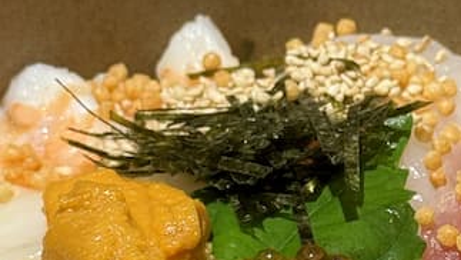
In this picture, how far from the camera is the point at column 69, row 149, in millimetres? Roughly 407 mm.
The green garnish at column 257, row 147 — depth, in millimetres? 388 mm.
Depth of the point at column 306, row 222 from the viewer, in millimetres? The depth is 381 mm.
Depth of the point at column 234, row 196 from the viewer, in millimetres? Looks like 386 mm.
Say the depth of the point at column 109, row 245. Answer in millimetres. Roughly 354 mm.
